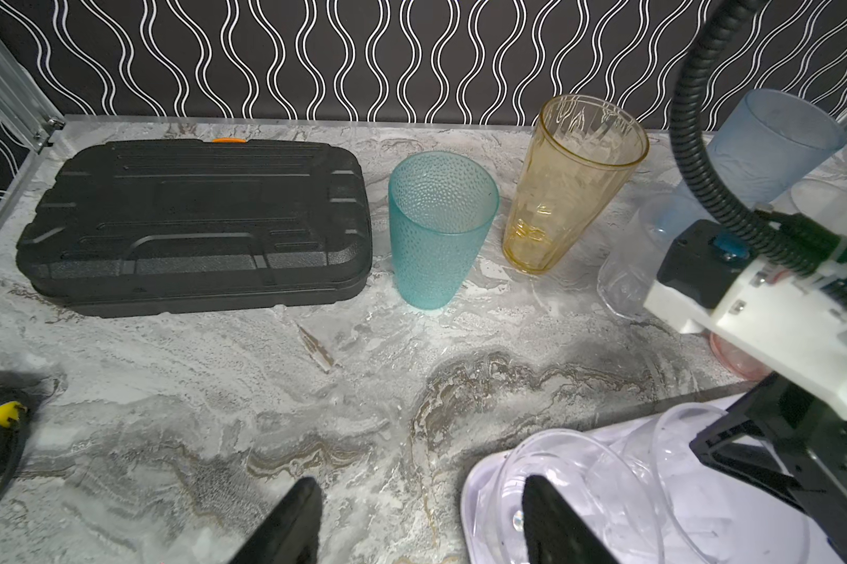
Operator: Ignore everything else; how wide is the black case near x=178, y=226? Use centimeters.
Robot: 14.7 centimeters or so.
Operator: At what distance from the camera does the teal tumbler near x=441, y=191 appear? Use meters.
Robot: Around 0.284 meters.
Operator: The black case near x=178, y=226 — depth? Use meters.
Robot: Its depth is about 0.267 meters.
